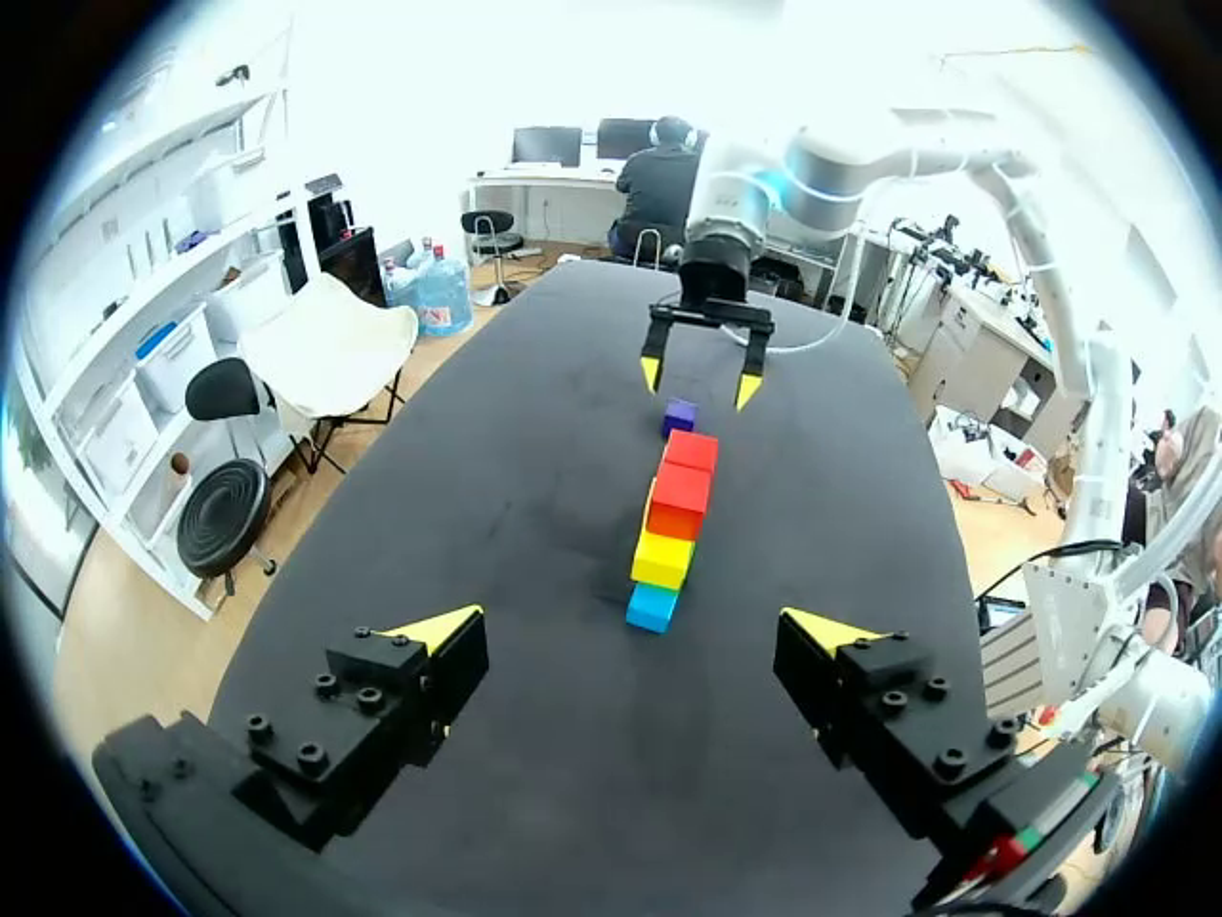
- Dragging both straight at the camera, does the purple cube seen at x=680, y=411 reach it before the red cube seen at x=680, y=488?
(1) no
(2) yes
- 1
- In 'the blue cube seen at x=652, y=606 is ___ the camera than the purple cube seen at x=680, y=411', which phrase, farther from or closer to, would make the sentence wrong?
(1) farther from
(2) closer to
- 1
